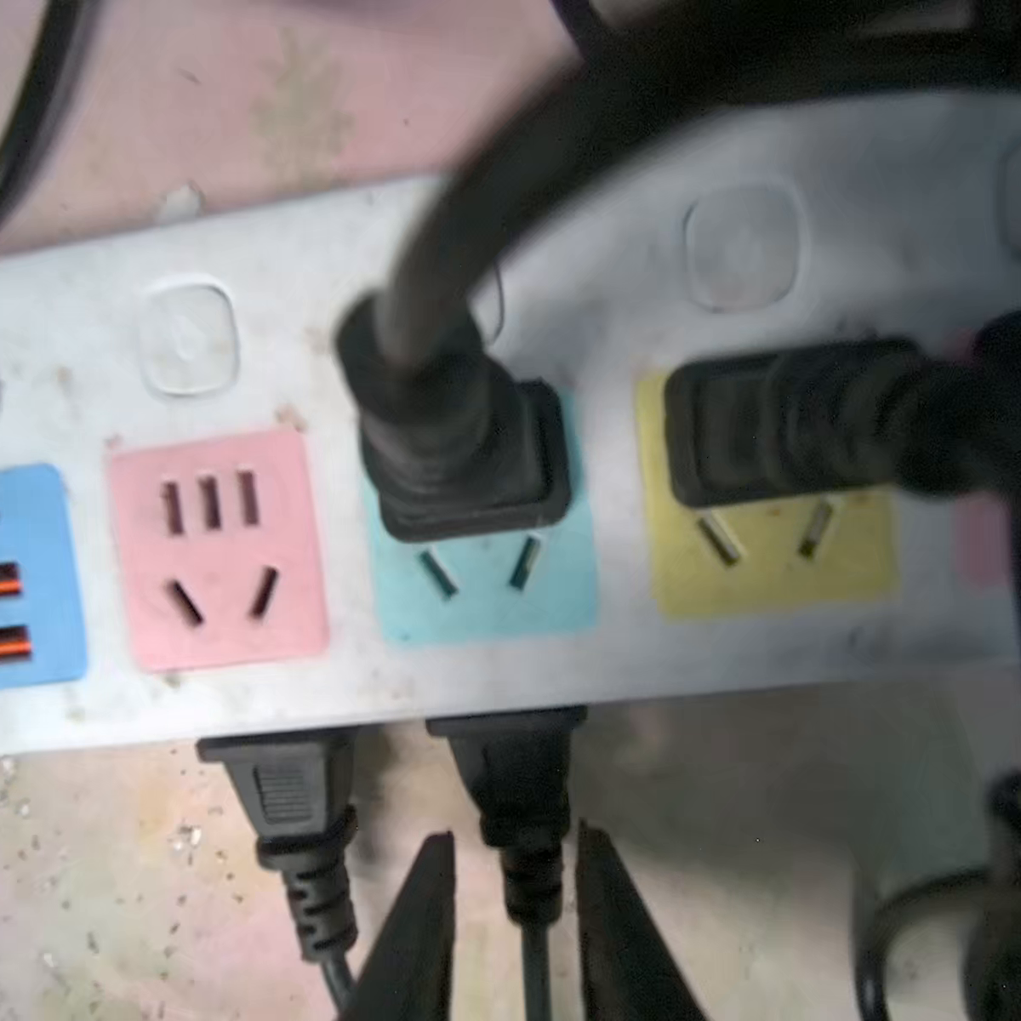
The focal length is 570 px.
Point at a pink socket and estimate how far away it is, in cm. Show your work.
Location: (215, 549)
Opposite edges: (120, 565), (319, 538)
Size in pixels = √((319 - 120)² + (565 - 538)²) = 201 px
Physical size ≈ 3.4 cm
Distance from the camera = focal length · physical size / size in pixels = 570 · 3.4 / 201 = 9.6 cm
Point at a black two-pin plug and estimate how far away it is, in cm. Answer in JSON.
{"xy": [511, 760], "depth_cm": 9.8}
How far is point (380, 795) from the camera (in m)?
0.122
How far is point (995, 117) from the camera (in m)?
0.078
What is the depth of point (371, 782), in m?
0.122
